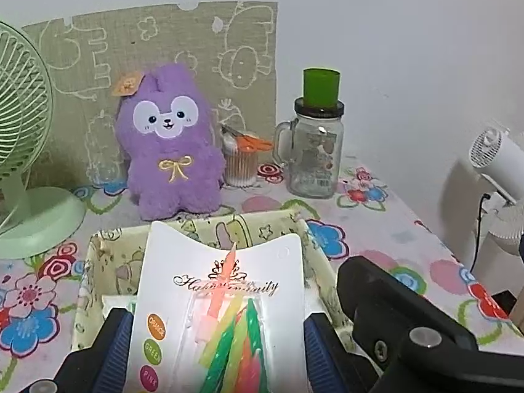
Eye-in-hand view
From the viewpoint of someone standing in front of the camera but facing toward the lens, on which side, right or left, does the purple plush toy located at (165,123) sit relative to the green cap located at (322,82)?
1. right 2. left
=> 1
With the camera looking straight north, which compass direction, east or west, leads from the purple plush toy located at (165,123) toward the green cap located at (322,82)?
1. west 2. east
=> 2
